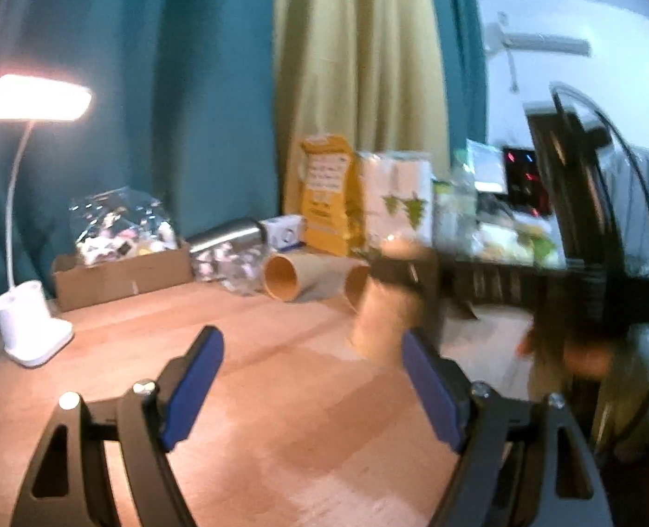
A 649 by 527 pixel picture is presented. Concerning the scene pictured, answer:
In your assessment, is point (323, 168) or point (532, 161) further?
point (532, 161)

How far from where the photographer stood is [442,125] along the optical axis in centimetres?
93.8

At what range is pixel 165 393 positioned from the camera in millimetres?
71

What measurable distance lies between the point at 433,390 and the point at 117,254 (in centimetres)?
47.0

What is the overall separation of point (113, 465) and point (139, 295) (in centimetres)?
33.4

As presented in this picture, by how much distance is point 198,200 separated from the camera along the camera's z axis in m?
0.52

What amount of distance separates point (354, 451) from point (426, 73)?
3.631ft

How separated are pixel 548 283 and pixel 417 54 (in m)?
1.04

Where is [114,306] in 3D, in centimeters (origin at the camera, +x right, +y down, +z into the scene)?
(-32.9, 7.0, 35.5)

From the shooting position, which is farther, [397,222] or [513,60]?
[513,60]

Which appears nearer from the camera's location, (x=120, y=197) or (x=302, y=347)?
(x=302, y=347)

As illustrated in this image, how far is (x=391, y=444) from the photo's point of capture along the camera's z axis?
0.18 meters

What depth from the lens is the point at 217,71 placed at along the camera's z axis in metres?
0.43

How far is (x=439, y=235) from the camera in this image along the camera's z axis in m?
0.57

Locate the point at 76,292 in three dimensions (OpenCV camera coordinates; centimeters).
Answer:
(-39.0, 4.9, 32.2)

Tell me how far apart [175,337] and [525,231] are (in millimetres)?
703

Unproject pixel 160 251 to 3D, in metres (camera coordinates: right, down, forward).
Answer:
(-0.291, -0.021, 0.447)

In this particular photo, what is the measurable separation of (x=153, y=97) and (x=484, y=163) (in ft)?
5.54

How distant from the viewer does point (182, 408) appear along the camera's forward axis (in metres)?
0.07

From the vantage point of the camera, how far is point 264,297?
428 millimetres

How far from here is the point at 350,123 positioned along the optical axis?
0.71 m

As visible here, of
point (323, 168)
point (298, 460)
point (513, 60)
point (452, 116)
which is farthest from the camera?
point (513, 60)

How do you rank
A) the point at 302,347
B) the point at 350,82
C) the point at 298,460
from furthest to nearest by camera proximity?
the point at 350,82, the point at 302,347, the point at 298,460
